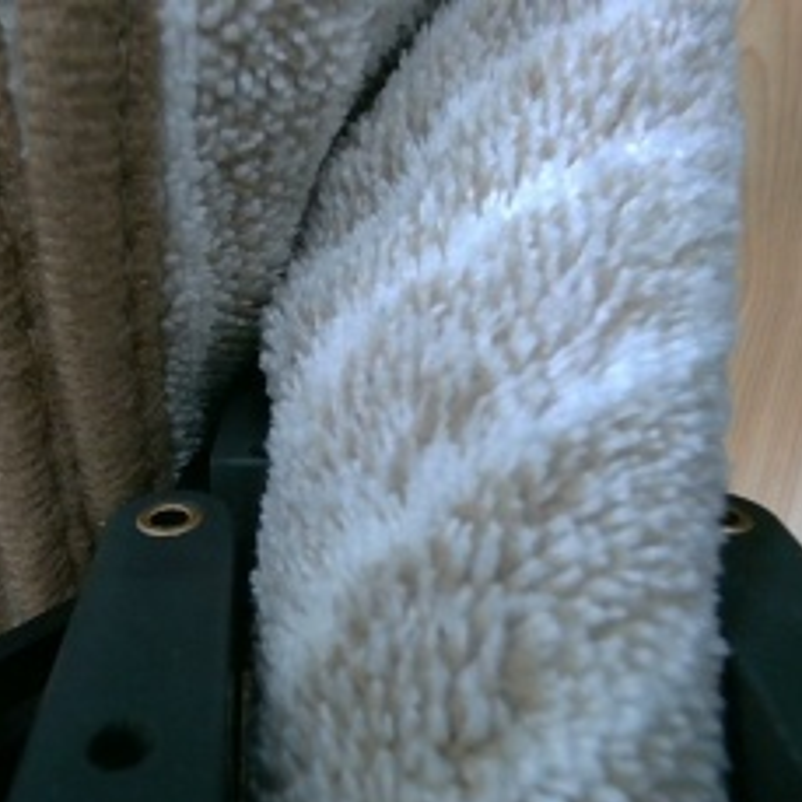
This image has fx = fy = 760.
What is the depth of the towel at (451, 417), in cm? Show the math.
Physical span ≈ 4.4 cm
Edge pixels: (273, 415), (722, 422)
Apparent span = sqrt((722 - 273)^2 + (422 - 415)^2) = 449 px
Distance = focal length * physical span / apparent span = 760 * 4.4 / 449 = 7.4 cm
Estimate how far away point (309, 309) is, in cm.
8.3
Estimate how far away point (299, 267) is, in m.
0.088
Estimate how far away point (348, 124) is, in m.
0.085
